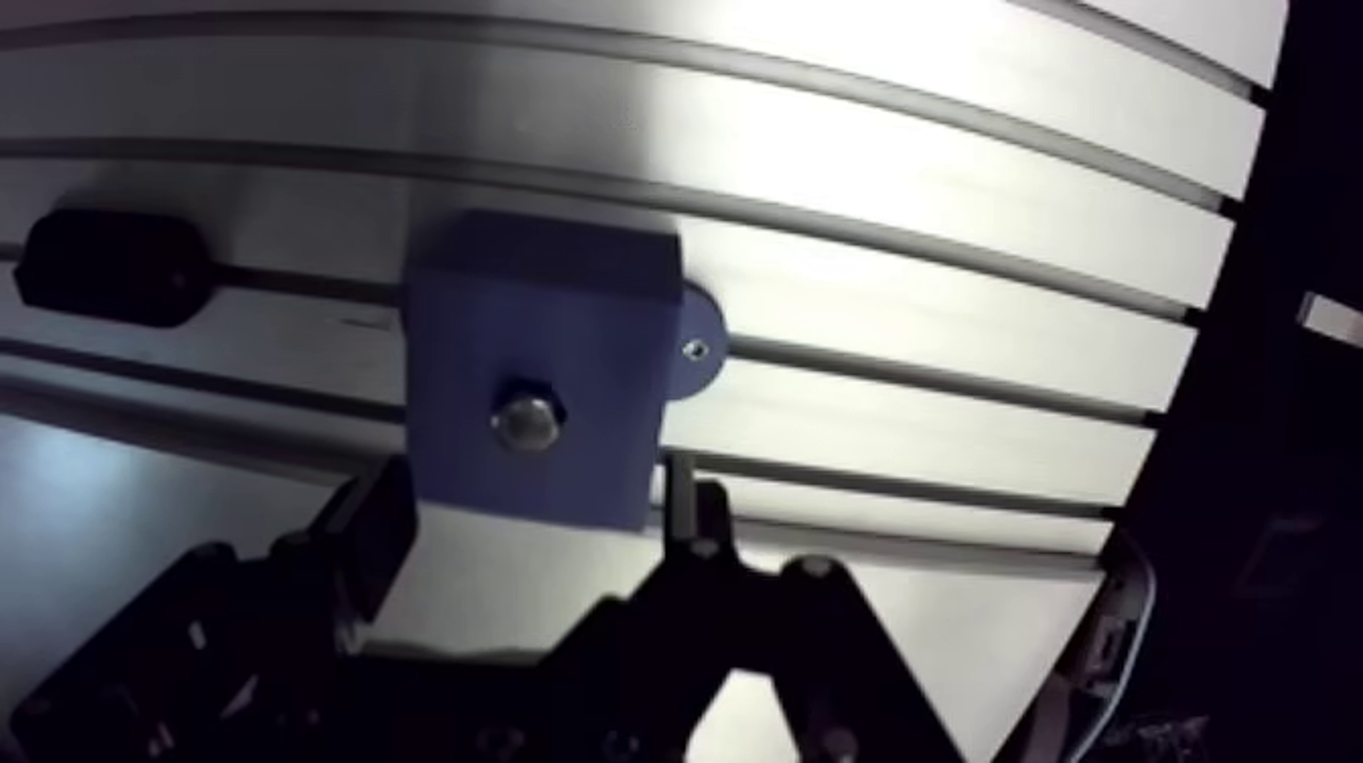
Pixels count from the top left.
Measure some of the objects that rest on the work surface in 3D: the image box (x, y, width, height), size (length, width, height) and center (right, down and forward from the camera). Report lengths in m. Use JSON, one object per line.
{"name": "black plastic part", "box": [14, 209, 201, 118], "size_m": [0.101, 0.042, 0.021], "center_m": [-0.232, -0.050, 0.253]}

